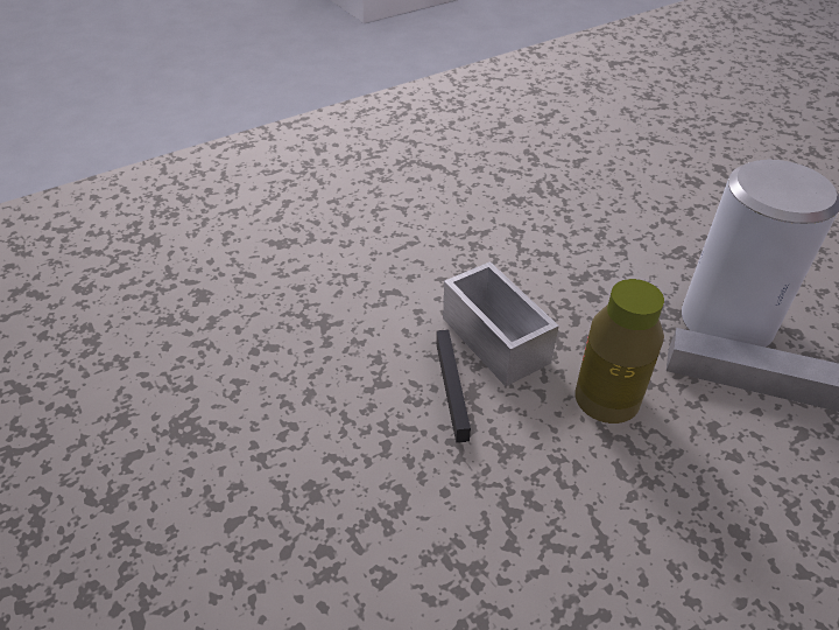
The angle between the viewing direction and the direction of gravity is 46 deg.
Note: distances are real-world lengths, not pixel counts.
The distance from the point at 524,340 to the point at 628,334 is 7.3 centimeters.
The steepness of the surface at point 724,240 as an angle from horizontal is 90 deg.
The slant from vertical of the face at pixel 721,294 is 0 deg.
